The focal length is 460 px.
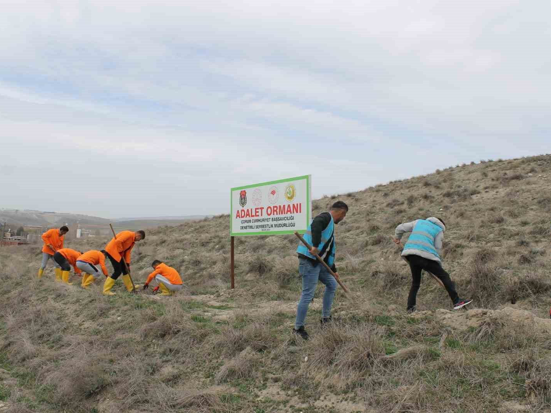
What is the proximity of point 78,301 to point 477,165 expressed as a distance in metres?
17.1

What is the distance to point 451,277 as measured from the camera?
26.2 ft

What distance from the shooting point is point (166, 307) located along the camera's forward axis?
7303 mm

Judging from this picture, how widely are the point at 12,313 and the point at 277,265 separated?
5586mm

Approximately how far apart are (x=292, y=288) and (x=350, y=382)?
201 inches

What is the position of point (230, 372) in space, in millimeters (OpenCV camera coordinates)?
(-513, 1878, 5178)

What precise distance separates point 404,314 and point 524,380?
208 centimetres

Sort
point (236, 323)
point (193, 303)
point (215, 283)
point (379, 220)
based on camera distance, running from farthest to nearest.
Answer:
point (379, 220), point (215, 283), point (193, 303), point (236, 323)

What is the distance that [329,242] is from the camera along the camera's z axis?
18.8 feet

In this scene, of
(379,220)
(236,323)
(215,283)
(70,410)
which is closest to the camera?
(70,410)

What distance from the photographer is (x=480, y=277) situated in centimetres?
730

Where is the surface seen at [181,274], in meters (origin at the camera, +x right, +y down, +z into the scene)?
(-2.57, 1.86, 12.50)

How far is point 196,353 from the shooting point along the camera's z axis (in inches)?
229

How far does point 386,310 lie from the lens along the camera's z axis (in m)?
6.15

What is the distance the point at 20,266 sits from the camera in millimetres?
15666

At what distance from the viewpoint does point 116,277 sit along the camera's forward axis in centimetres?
949

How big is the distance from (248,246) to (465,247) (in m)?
7.30

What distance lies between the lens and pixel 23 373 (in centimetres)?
644

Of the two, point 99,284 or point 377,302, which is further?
point 99,284

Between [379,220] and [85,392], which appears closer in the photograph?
[85,392]

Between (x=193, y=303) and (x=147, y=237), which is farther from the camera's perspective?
(x=147, y=237)

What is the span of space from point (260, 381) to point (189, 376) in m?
0.97

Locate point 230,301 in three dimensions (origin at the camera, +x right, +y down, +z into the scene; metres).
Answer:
(-0.87, 1.83, 8.84)
